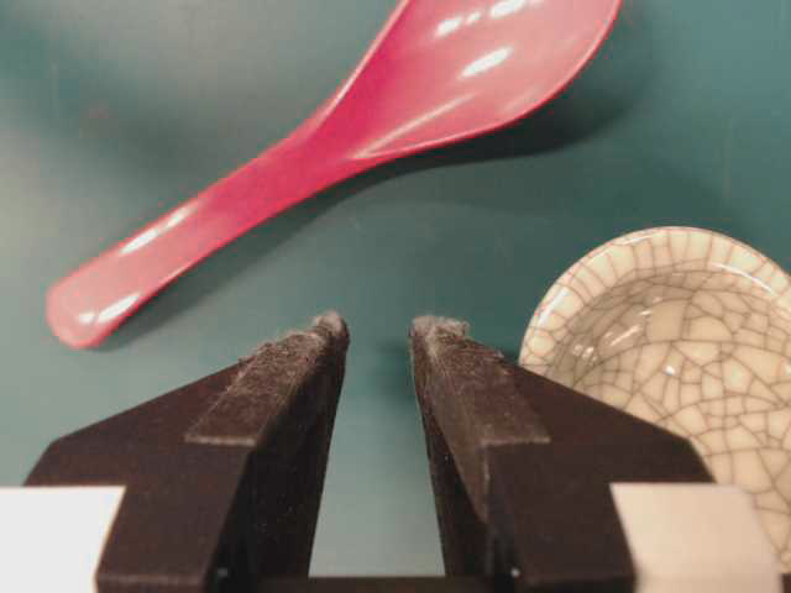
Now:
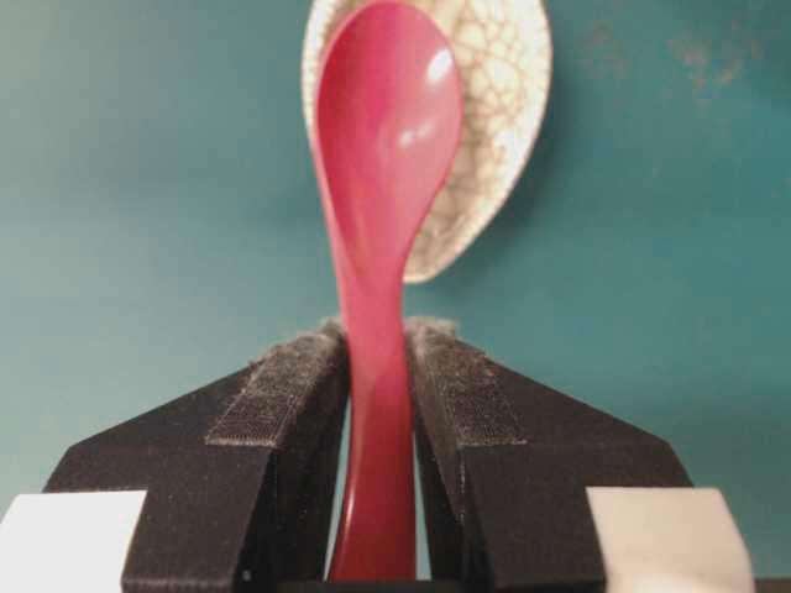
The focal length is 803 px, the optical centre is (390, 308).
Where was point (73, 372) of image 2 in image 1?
out of view
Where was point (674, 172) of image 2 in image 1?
out of view
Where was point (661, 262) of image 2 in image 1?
out of view
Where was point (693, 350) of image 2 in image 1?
out of view
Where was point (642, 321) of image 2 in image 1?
out of view
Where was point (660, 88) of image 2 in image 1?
out of view
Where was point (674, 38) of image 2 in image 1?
out of view
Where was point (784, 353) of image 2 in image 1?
out of view
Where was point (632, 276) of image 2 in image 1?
out of view
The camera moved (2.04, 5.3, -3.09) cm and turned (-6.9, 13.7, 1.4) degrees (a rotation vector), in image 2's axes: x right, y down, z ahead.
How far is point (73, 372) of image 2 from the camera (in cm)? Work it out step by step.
Same point in image 1: out of view, so can't triangulate
Depth by eye ≈ 22.4 cm
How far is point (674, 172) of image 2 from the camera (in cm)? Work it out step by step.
Same point in image 1: out of view, so can't triangulate
Depth by eye ≈ 25.1 cm
